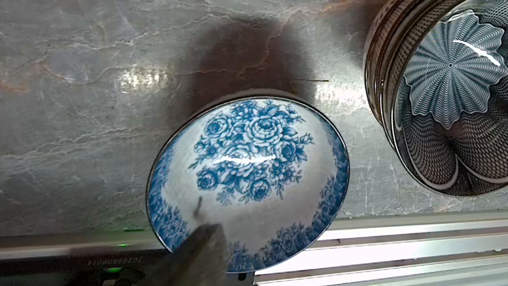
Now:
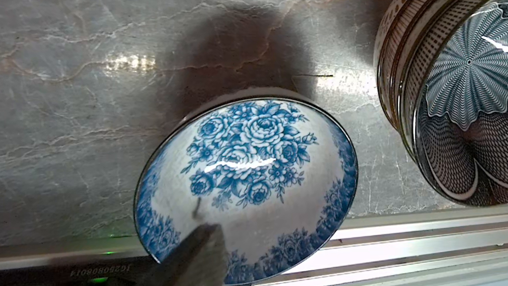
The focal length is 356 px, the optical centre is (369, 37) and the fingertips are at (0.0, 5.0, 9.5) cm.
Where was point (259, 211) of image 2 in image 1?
[259, 206]
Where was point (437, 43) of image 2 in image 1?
[411, 45]
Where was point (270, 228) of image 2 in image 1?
[269, 222]
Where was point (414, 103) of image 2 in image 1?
[393, 99]
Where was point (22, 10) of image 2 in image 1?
[54, 21]
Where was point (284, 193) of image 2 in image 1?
[283, 191]
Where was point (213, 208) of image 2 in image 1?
[217, 203]
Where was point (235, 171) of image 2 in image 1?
[238, 168]
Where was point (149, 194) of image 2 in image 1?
[159, 184]
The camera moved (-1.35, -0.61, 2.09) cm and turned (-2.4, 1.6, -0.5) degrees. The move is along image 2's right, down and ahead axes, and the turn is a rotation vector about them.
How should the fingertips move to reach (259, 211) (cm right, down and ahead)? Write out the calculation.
Match in image 1: (259, 206)
Lens distortion: small
Corrected for the turn = (259, 206) rotated by (2.4, -1.6, 0.5) degrees = (249, 189)
Disparity in y = 189 - 211 = -22 px
Pixels from centre = 189 - 37 = 152 px
Depth = (focal length * move down - pixels from centre * move ahead) / disparity = (356 * (-0.61) - 152 * 2.09) / (-22) = (-217.16 - 317.68) / (-22) = -534.84 / (-22) = 24.3 cm
Right of the camera ~ -7.6 cm
Down from the camera ~ 11.1 cm
Offset = (right, down, depth) - fingertips = (-7.6, 11.1, 24.3) - (0.0, 5.0, 9.5) = (-7.6, 6.1, 14.8) cm
Between the fingers? no
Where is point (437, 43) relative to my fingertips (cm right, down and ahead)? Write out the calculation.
Match in image 1: (411, 45)
Lens distortion: small
Corrected for the turn = (411, 45) rotated by (2.4, -1.6, 0.5) degrees = (401, 30)
Disparity in x = 401 - 437 = -36 px
Pixels from centre = 401 - 369 = 32 px
Depth = (focal length * move right - pixels from centre * move ahead) / disparity = (356 * (-1.35) - 32 * 2.09) / (-36) = (-480.6 - 66.88) / (-36) = -547.48 / (-36) = 15.2 cm
Right of the camera = (x - centre x) * depth / focal length = (437 - 369) * 15.2 / 356 = 2.9 cm
Down from the camera = (y - centre y) * depth / focal length = (43 - 37) * 15.2 / 356 = 0.3 cm
Offset = (right, down, depth) - fingertips = (2.9, 0.3, 15.2) - (0.0, 5.0, 9.5) = (2.9, -4.7, 5.7) cm
Between the fingers? no
